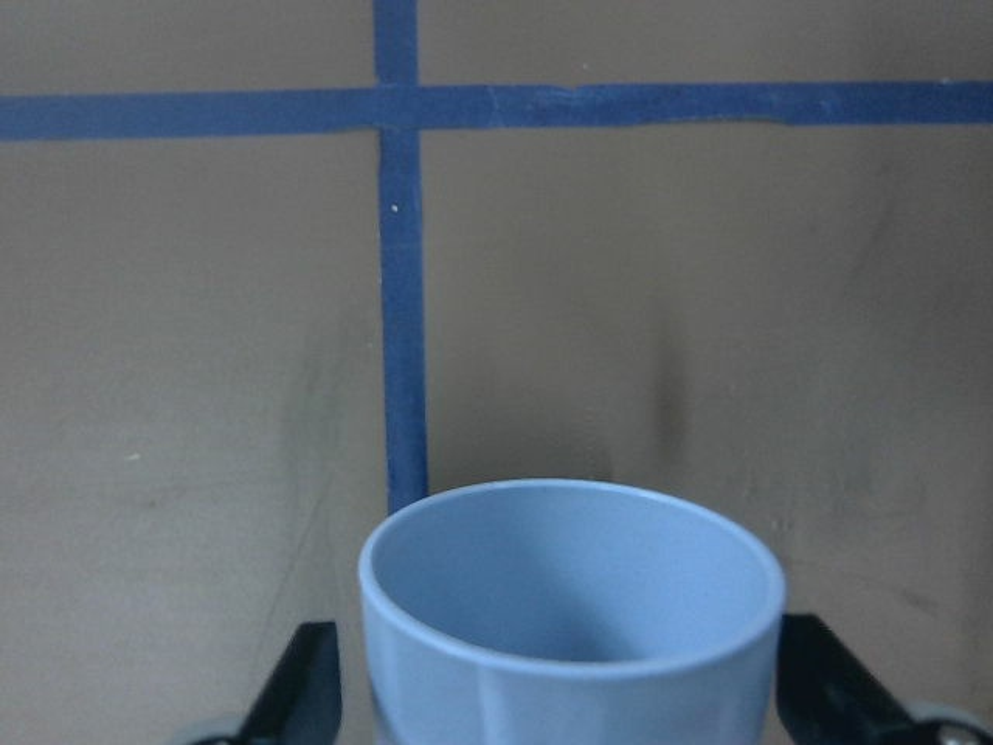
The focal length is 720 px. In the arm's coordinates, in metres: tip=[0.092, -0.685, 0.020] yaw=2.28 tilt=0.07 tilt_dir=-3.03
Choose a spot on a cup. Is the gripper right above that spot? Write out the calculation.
Cup: pixel (543, 612)
Spot straight below the gripper: (549, 619)
Gap right in the picture ≈ -0.001 m
Gap up in the picture ≈ 0.002 m
Picture right, in the arm's axes = (cos(yaw), sin(yaw)) = (cos(2.28), sin(2.28)) = (-0.651, 0.759)
Picture up, in the arm's axes = (-sin(yaw), cos(yaw)) = (-0.759, -0.651)
Move = gap right * picture right + gap up * picture up = -0.001 * (-0.651, 0.759) + 0.002 * (-0.759, -0.651) = (-0.001, -0.002) m
Target = tip + move = (0.092, -0.685) + (-0.001, -0.002) = (0.091, -0.687) m
Length of the move = sqrt((-0.001)^2 + (-0.002)^2) = 0.002 m
Lined up (within 0.02 m)? 0.002 < 0.02, so yes
